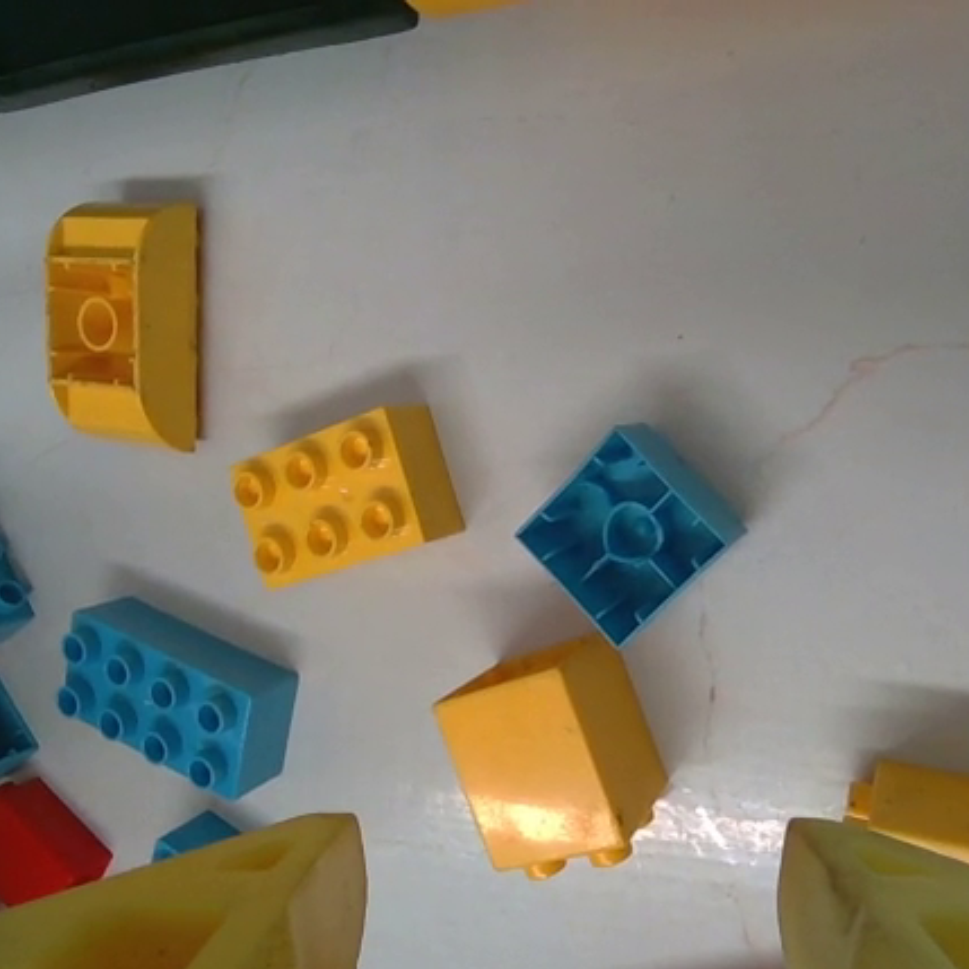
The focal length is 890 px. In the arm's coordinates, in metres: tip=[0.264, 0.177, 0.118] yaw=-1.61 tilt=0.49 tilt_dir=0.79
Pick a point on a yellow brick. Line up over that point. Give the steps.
Yellow brick: at (362, 491)
Where the gripper would land: (752, 636)
Gap right in the picture ≈ -0.084 m
Gap up in the picture ≈ 0.030 m
Picture right, in the arm's axes = (cos(yaw), sin(yaw)) = (cos(-1.61), sin(-1.61)) = (-0.039, -0.999)
Picture up, in the arm's axes = (-sin(yaw), cos(yaw)) = (0.999, -0.039)
Move = gap right · picture right + gap up · picture up = -0.084 · (-0.039, -0.999) + 0.030 · (0.999, -0.039) = (0.033, 0.083) m
Goal = tip + move = (0.264, 0.177) + (0.033, 0.083) = (0.297, 0.260) m
Distance to move = √(0.033² + 0.083²) = 0.089 m
Lined up before the move (within 0.02 m)? 0.089 ≥ 0.02, so no
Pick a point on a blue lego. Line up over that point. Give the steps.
Blue lego: at (633, 529)
Where the gripper would land: (752, 636)
Gap right in the picture ≈ -0.022 m
Gap up in the picture ≈ 0.023 m
Picture right, in the arm's axes = (cos(yaw), sin(yaw)) = (cos(-1.61), sin(-1.61)) = (-0.039, -0.999)
Picture up, in the arm's axes = (-sin(yaw), cos(yaw)) = (0.999, -0.039)
Move = gap right · picture right + gap up · picture up = -0.022 · (-0.039, -0.999) + 0.023 · (0.999, -0.039) = (0.024, 0.021) m
Goal = tip + move = (0.264, 0.177) + (0.024, 0.021) = (0.288, 0.198) m
Distance to move = √(0.024² + 0.021²) = 0.032 m
Lined up before the move (within 0.02 m)? 0.032 ≥ 0.02, so no
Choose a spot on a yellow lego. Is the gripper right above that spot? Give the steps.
Yellow lego: at (120, 260)
Where the gripper would land: (752, 636)
Gap right in the picture ≈ -0.148 m
Gap up in the picture ≈ 0.083 m
Picture right, in the arm's axes = (cos(yaw), sin(yaw)) = (cos(-1.61), sin(-1.61)) = (-0.039, -0.999)
Picture up, in the arm's axes = (-sin(yaw), cos(yaw)) = (0.999, -0.039)
Move = gap right · picture right + gap up · picture up = -0.148 · (-0.039, -0.999) + 0.083 · (0.999, -0.039) = (0.089, 0.145) m
Goal = tip + move = (0.264, 0.177) + (0.089, 0.145) = (0.353, 0.322) m
Distance to move = √(0.089² + 0.145²) = 0.170 m
Lined up (within 0.02 m)? 0.170 ≥ 0.02, so no
